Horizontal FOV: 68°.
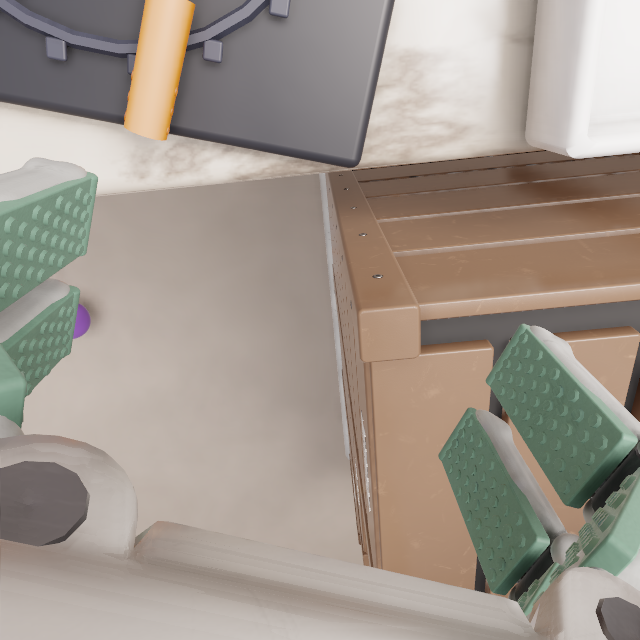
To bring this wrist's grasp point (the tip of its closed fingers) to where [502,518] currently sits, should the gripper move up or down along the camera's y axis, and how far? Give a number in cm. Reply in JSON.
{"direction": "down", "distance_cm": 4.3}

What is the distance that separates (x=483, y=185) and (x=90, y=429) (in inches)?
49.90

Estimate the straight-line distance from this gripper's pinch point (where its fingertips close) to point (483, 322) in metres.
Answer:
0.136

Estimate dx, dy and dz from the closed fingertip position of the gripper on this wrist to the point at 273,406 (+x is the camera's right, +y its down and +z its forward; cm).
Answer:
(-12.1, 23.4, 116.8)

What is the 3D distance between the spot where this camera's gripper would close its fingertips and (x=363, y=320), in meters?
0.094

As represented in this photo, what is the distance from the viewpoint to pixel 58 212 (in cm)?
9.5

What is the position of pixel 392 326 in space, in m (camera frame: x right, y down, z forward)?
(0.034, 0.003, 0.220)

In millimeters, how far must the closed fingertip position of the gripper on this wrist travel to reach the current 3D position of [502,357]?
58

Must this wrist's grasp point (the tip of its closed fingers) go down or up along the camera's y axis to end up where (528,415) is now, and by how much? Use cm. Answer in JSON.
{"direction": "down", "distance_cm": 1.9}

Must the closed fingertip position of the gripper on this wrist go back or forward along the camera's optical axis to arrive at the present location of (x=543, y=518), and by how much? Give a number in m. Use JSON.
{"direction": "back", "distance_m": 0.020}

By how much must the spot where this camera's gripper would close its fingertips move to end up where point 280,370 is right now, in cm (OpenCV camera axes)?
(-9.8, 12.9, 111.6)

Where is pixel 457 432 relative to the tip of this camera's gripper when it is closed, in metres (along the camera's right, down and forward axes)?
(0.048, 0.029, 0.013)

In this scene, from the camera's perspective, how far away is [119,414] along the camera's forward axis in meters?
1.298

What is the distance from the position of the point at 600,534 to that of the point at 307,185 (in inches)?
40.16

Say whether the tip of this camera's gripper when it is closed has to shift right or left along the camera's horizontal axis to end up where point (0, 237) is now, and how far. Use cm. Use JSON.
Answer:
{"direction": "left", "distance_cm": 4.6}

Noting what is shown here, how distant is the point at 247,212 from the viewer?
105.4 centimetres

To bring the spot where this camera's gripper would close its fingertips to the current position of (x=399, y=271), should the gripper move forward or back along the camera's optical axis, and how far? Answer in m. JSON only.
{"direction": "forward", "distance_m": 0.126}

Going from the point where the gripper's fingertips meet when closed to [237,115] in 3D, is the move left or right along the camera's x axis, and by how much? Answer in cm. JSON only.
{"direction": "left", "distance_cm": 3.8}

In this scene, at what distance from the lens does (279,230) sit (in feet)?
3.525

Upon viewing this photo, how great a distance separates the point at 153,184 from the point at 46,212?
0.213 metres
